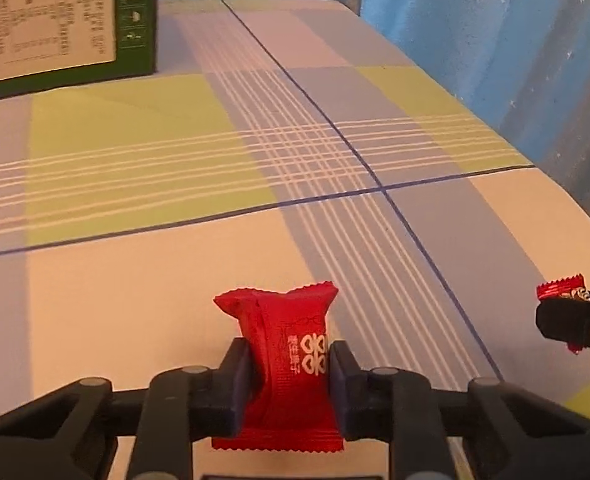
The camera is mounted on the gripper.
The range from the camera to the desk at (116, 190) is ten inches.
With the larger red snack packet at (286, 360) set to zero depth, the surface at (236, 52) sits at eleven inches.
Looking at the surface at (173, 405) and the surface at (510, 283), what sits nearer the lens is the surface at (173, 405).
